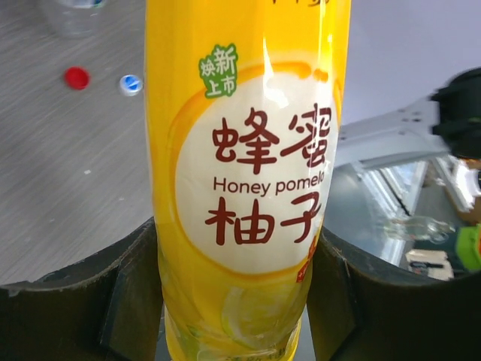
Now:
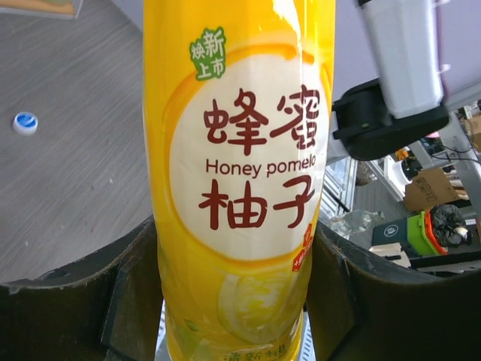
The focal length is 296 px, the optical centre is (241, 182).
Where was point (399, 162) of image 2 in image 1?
[473, 171]
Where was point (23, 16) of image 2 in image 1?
out of view
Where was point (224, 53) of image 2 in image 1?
moved
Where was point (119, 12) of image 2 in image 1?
out of view
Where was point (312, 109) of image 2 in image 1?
moved
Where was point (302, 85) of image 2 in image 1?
moved
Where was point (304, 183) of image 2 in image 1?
moved
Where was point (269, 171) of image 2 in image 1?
moved
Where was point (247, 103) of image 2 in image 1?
moved
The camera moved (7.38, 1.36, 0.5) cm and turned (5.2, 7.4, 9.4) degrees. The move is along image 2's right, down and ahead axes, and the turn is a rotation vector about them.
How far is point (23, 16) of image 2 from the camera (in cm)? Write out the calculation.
Same point in image 1: out of view, so can't triangulate
Depth by eye ~ 51.8 cm
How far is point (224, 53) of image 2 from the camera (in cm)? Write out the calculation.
Same point in image 1: it moved, so can't triangulate
Depth by eye ~ 7.3 cm
